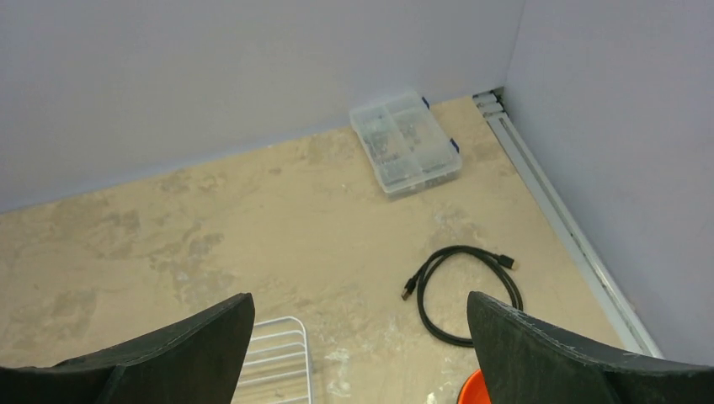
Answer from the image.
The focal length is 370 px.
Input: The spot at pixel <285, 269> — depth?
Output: Approximately 55.9 centimeters.
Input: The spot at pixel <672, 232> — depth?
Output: Approximately 41.6 centimeters.
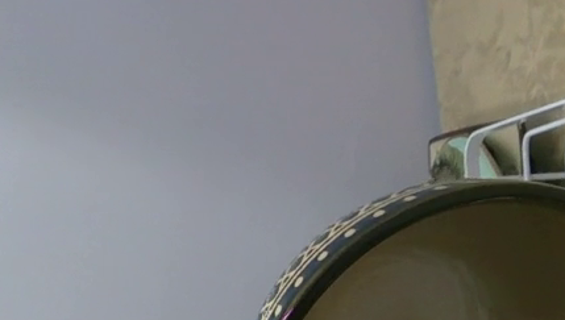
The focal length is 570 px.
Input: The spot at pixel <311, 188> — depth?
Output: Approximately 78.8 centimeters.
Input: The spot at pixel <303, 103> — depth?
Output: Approximately 80.7 centimeters.
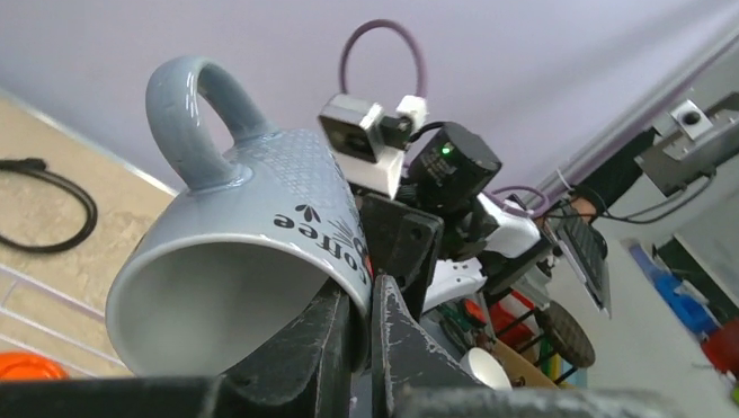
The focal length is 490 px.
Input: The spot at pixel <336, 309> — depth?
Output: Approximately 11.0 centimeters.
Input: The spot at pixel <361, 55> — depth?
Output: Approximately 73.4 centimeters.
